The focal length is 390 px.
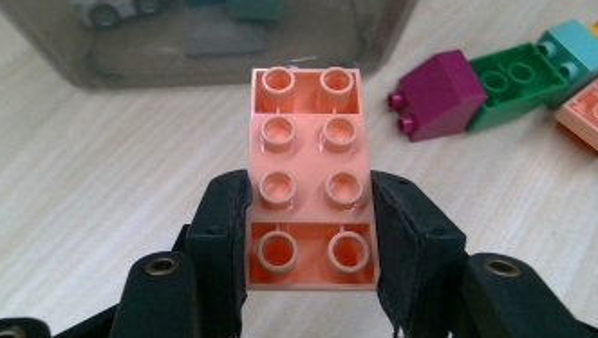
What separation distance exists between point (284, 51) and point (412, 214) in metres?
0.149

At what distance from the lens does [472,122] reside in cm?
20.8

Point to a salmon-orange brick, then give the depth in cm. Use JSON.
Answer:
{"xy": [308, 179], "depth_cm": 12.2}

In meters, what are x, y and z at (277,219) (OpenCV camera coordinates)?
(-0.006, 0.014, 0.112)

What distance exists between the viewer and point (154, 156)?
206 mm

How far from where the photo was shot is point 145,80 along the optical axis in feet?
0.717

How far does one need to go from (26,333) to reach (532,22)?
12.00 inches

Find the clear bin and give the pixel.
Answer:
(29, 29)

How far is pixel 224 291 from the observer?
0.075 m

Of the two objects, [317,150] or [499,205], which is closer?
[317,150]

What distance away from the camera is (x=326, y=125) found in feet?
0.413

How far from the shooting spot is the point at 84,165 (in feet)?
0.663

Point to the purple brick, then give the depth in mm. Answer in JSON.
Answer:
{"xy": [438, 93], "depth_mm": 199}

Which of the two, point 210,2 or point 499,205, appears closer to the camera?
point 210,2

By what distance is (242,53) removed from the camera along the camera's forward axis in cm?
20.8

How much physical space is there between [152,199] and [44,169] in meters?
0.064

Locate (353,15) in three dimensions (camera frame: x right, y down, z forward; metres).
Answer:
(0.026, -0.073, 0.191)

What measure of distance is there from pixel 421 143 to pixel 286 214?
0.126m

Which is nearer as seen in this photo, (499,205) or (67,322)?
(67,322)

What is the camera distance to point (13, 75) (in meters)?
0.231
